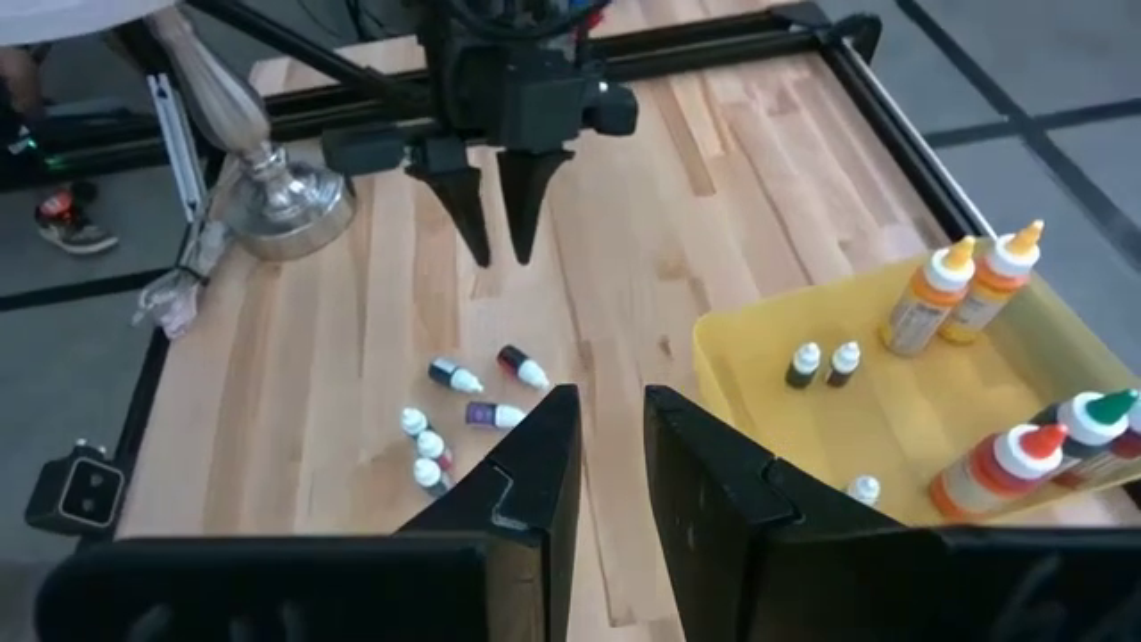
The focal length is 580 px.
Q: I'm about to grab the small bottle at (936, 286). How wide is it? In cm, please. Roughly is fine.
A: 3 cm or so.
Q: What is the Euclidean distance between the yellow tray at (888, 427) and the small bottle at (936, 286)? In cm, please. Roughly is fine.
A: Estimated: 11 cm.
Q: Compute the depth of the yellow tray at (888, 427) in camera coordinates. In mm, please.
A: Around 429 mm.
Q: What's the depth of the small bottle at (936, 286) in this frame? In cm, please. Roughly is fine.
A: Looks like 39 cm.
